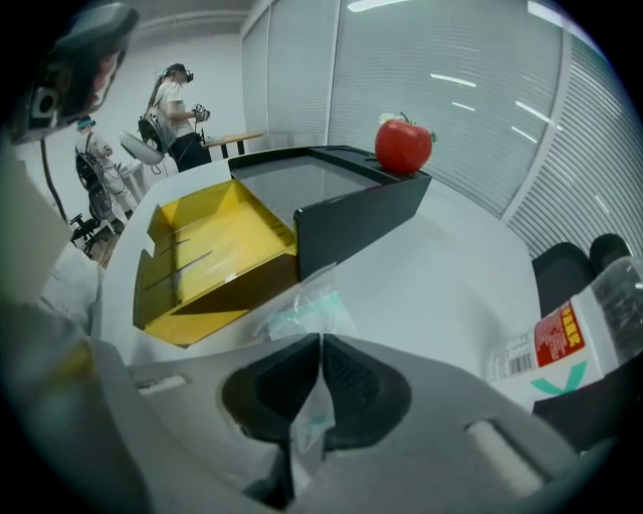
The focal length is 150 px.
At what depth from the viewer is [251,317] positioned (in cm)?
11.6

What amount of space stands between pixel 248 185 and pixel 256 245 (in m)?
0.07

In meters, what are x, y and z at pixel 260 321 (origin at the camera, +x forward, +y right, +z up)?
(0.117, -0.052, -0.054)

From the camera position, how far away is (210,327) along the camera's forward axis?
0.10 metres

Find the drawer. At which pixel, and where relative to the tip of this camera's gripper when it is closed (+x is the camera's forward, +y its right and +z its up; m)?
(200, 252), offset (0.048, -0.141, 0.059)

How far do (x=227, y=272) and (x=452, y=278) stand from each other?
0.868 feet

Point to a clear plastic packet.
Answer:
(302,312)

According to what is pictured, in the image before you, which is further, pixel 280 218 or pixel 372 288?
pixel 372 288

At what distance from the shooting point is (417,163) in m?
0.16

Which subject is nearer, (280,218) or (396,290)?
(280,218)

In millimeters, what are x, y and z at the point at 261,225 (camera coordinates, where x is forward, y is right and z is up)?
(193, -82, 43)

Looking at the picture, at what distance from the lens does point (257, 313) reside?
118 millimetres

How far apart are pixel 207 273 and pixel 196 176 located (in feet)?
1.49

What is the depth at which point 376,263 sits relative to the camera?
167 mm

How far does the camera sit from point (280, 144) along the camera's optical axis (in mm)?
1414

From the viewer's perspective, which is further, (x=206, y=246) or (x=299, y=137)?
(x=299, y=137)

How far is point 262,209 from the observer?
219 mm

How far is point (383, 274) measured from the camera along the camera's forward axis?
0.514ft

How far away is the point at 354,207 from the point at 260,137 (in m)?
2.47
